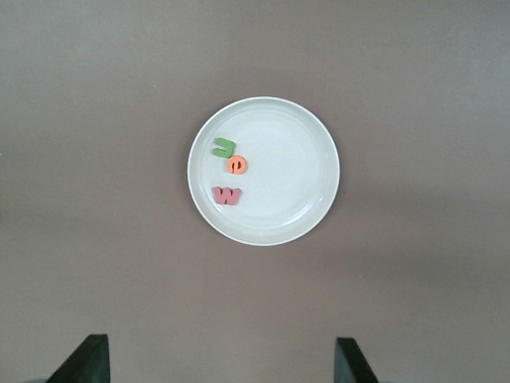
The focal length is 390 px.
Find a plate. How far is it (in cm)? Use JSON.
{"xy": [289, 180], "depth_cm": 52.3}
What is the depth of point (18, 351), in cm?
62.4
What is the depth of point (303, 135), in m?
0.503
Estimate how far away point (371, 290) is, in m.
0.569
